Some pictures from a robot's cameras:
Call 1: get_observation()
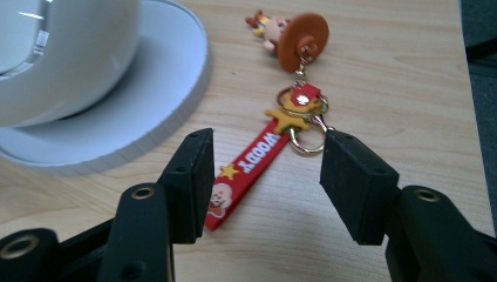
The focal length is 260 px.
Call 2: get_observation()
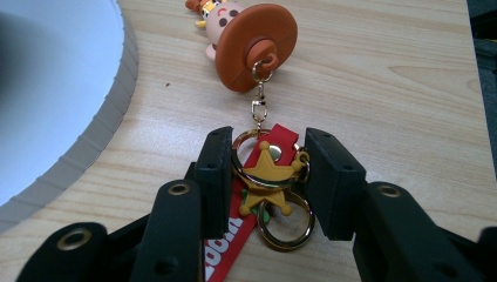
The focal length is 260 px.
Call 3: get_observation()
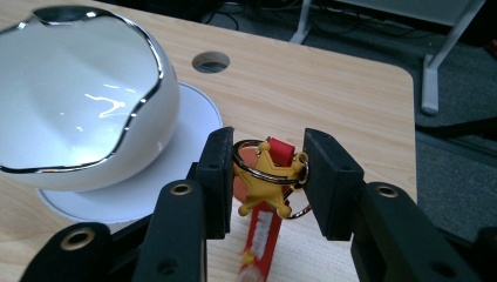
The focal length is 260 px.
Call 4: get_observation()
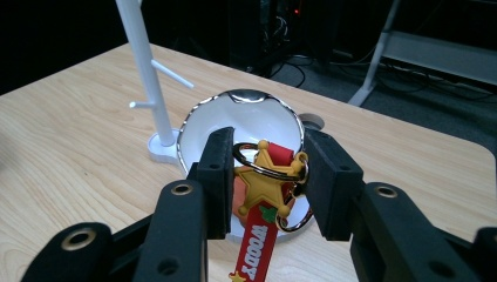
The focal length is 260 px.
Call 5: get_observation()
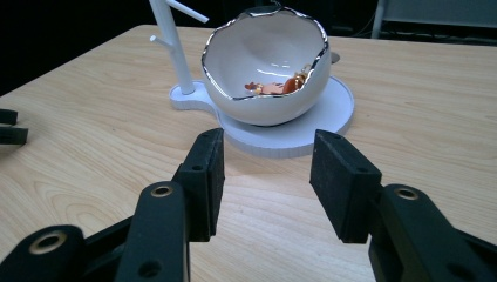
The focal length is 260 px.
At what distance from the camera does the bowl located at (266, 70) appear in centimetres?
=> approximately 32.3 cm
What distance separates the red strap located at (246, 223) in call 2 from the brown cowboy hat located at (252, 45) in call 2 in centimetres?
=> approximately 6.9 cm
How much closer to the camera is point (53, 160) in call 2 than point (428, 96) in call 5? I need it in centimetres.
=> 21.0 cm
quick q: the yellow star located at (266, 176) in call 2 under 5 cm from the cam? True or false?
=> false
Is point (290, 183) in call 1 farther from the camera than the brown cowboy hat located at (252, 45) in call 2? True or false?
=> true
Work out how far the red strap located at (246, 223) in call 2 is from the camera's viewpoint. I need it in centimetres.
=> approximately 8.9 cm
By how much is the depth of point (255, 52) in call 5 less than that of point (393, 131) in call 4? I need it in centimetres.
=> 7.0 cm
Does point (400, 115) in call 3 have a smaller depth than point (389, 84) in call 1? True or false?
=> false
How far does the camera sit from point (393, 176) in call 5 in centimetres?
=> approximately 23.4 cm
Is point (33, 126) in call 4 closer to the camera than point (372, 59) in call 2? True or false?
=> false
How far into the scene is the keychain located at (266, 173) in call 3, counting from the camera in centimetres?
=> approximately 9.7 cm
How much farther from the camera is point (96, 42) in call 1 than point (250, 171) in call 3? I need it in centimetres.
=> 2.4 cm
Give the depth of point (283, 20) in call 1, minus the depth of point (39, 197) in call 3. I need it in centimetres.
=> -3.9 cm
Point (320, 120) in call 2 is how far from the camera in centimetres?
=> approximately 12.2 cm
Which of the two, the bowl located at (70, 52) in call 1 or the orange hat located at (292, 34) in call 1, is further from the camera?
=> the orange hat
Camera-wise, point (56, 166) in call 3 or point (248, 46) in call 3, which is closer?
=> point (56, 166) in call 3
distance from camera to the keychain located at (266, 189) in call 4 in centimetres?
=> approximately 9.6 cm
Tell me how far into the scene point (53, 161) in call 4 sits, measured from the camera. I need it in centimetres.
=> approximately 36.7 cm
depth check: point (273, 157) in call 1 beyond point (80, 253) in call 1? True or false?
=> true
